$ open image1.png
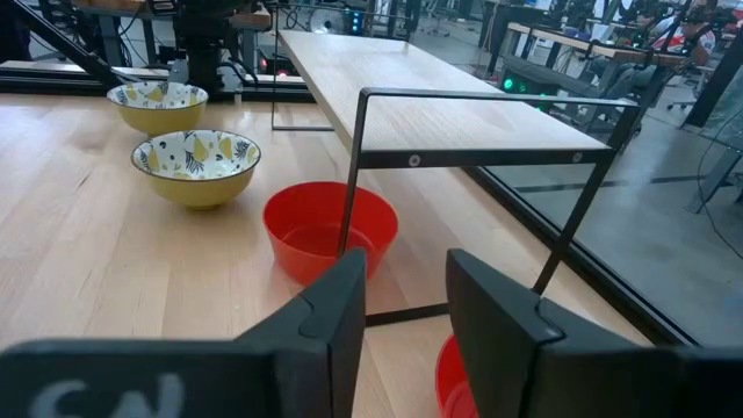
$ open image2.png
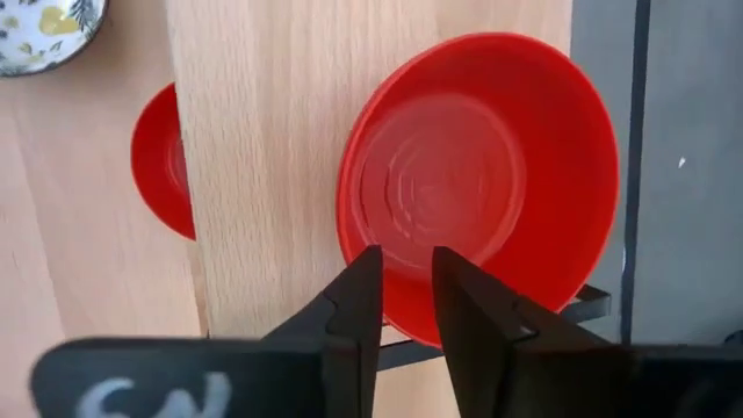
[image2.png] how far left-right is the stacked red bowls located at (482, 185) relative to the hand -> 4.5 centimeters right
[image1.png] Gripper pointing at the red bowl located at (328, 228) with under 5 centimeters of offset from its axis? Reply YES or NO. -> NO
